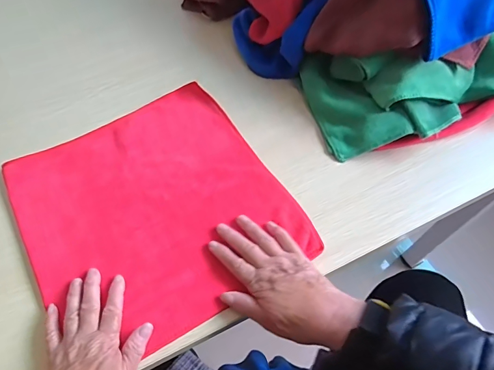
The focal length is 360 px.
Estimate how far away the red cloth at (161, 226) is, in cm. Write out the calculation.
Opposite edges: (40, 296), (264, 165)
Physical size ≈ 33.2 cm
Size in pixels = √((264 − 40)² + (296 − 165)²) = 259 px
Depth = focal length × physical size ÷ size in pixels = 360 × 33.2 ÷ 259 = 46.1 cm
